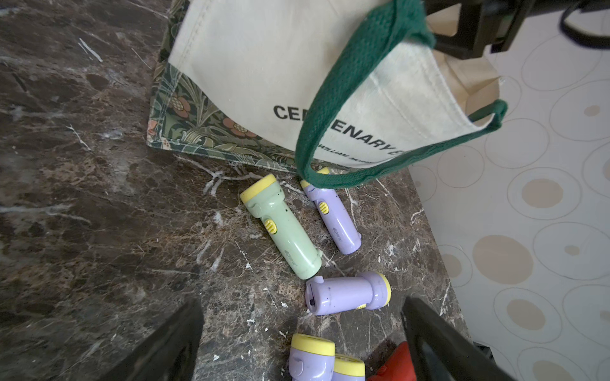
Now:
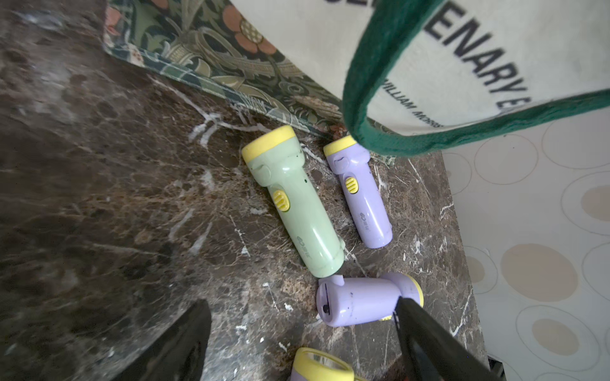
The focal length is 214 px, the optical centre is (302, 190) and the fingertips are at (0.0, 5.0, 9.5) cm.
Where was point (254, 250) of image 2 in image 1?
[255, 264]
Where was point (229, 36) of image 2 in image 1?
[227, 129]
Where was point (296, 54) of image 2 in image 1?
[269, 137]
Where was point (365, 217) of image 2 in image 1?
[337, 230]
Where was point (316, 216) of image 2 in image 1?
[296, 234]
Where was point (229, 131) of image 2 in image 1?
[229, 182]
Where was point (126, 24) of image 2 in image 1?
[160, 126]
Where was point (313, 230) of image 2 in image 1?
[295, 245]
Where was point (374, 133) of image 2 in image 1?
[323, 177]
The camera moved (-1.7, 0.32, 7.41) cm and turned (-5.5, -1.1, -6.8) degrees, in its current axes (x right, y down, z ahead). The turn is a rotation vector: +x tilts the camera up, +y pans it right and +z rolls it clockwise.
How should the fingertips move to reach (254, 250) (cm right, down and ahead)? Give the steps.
Same point in image 1: (255, 264)
Lens distortion: small, but non-square pixels can throw off triangulation
Estimated depth ≈ 17.3 cm
Right of the camera ≈ -3.8 cm
Down from the camera ≈ 4.6 cm
Offset = (right, down, depth) - fingertips = (-3.8, 4.6, 17.3) - (0.0, 5.0, 9.5) = (-3.8, -0.4, 7.8) cm
If I closed now, would that point be between the fingertips? no
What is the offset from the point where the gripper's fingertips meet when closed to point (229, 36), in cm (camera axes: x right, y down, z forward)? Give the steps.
Same point in image 1: (227, 129)
Lens distortion: small
Without the rotation = (227, 129) rotated by (5.5, 1.1, 6.8) degrees = (238, 98)
Shift in y = 98 - 36 = 62 px
Pixels from centre = 98 - 190 = -92 px
Depth = (focal length × move down - pixels from centre × move ahead) / shift = (214 × 0.32 - (-92) × 7.41) / 62 = (68.48 - (-681.72)) / 62 = 750.2 / 62 = 12.1 cm
Right of the camera ≈ -4.1 cm
Down from the camera ≈ -8.2 cm
Offset = (right, down, depth) - fingertips = (-4.1, -8.2, 12.1) - (0.0, 5.0, 9.5) = (-4.1, -13.2, 2.6) cm
If I closed now, would that point be between the fingertips? no
